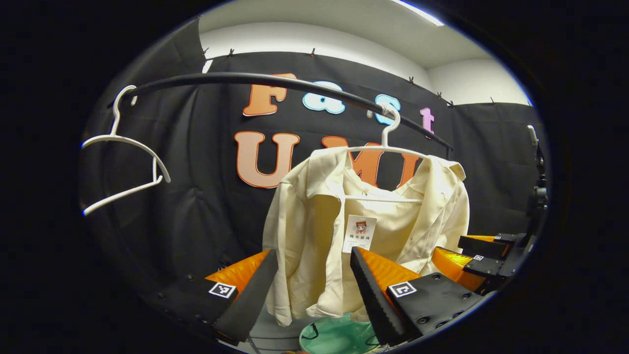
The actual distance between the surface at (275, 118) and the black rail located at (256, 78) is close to 63.7 cm.
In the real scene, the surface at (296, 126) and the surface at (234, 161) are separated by 37.5 cm, point to point.
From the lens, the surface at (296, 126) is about 74.4 cm away.
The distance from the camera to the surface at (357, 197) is 25.7 cm.
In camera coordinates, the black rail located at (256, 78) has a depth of 14.2 cm.
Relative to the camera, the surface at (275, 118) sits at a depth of 72.8 cm.
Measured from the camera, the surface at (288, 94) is 72.8 cm away.
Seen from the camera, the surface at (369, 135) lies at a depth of 78.5 cm.
